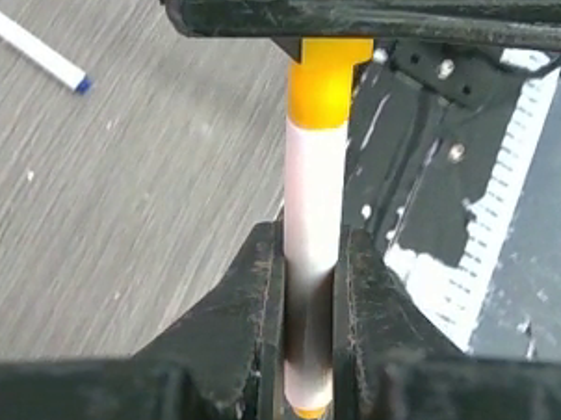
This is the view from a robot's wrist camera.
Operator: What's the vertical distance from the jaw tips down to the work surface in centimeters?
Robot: 25.6
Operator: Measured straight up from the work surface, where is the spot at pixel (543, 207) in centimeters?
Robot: 0.0
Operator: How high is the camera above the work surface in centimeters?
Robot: 39.7
